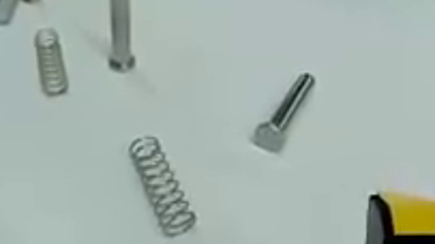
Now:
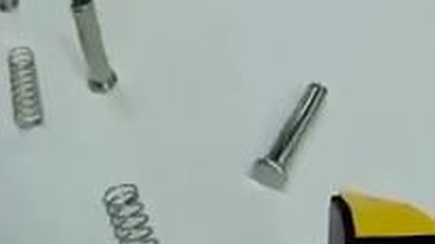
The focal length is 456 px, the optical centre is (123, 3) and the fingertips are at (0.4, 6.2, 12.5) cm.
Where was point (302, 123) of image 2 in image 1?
[295, 102]
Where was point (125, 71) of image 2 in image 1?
[141, 58]
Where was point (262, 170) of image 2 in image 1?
[263, 134]
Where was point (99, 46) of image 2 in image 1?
[126, 29]
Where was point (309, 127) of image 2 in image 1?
[300, 106]
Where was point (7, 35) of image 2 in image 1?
[33, 21]
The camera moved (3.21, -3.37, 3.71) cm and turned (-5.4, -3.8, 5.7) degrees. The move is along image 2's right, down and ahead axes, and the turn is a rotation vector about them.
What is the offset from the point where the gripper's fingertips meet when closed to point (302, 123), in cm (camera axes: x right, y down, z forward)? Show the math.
Same point in image 1: (295, 102)
Lens distortion: noticeable, but triangulation still works here
Corrected for the turn = (295, 102) rotated by (5.4, 3.8, -5.7) degrees = (335, 41)
Parallax in y = 41 - 123 = -82 px
Pixels from centre = 41 - 3 = 38 px
Depth = (focal length × move down - pixels from centre × move ahead) / parallax = (456 × (-3.37) - 38 × 3.71) / (-82) = (-1536.72 - 140.98) / (-82) = -1677.7 / (-82) = 20.5 cm
Right of the camera ≈ 8.8 cm
Down from the camera ≈ 5.9 cm
From the fingertips = (right, down, depth) - fingertips = (8.8, 5.9, 20.5) - (0.4, 6.2, 12.5) = (8.4, -0.3, 8.0) cm
Between the fingers? no
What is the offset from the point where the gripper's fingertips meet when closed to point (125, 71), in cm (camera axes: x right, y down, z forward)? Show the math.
Same point in image 1: (141, 58)
Lens distortion: small
Corrected for the turn = (141, 58) rotated by (5.4, 3.8, -5.7) degrees = (174, 11)
Parallax in y = 11 - 71 = -60 px
Pixels from centre = 11 - 3 = 8 px
Depth = (focal length × move down - pixels from centre × move ahead) / parallax = (456 × (-3.37) - 8 × 3.71) / (-60) = (-1536.72 - 29.68) / (-60) = -1566.4 / (-60) = 26.1 cm
Right of the camera = (x - centre x) × depth / focal length = (125 - 123) × 26.1 / 456 = 0.1 cm
Down from the camera = (y - centre y) × depth / focal length = (71 - 3) × 26.1 / 456 = 3.9 cm
From the fingertips = (right, down, depth) - fingertips = (0.1, 3.9, 26.1) - (0.4, 6.2, 12.5) = (-0.3, -2.3, 13.6) cm
Between the fingers? no
